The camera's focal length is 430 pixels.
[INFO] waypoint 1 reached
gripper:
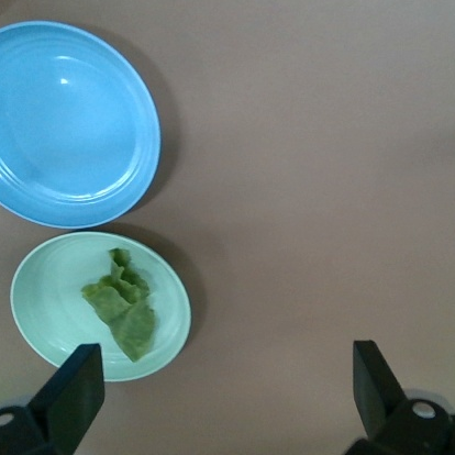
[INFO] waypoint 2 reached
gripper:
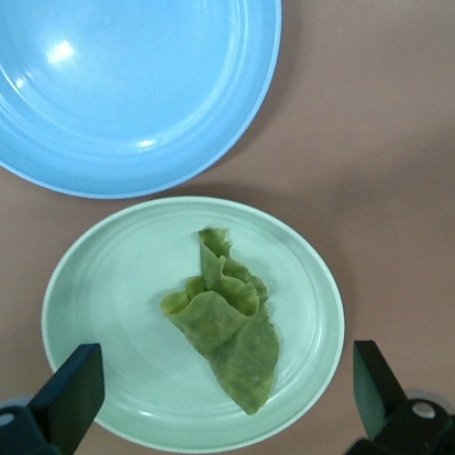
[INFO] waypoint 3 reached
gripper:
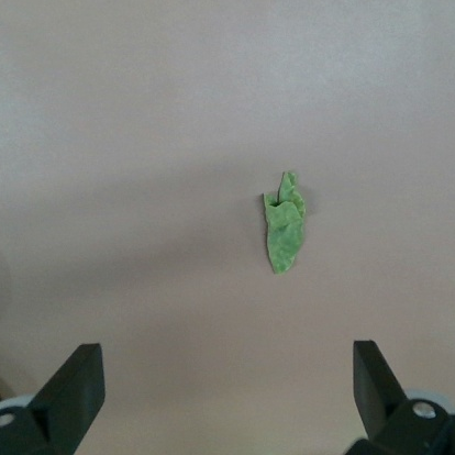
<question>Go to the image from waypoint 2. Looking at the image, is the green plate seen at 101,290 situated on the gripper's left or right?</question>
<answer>left</answer>
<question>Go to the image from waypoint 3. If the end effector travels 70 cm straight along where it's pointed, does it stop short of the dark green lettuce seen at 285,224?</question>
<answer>no</answer>
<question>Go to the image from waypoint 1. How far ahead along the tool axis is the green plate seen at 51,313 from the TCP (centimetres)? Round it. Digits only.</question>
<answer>31</answer>
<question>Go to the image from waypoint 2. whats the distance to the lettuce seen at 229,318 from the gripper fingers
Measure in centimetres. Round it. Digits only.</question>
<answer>10</answer>
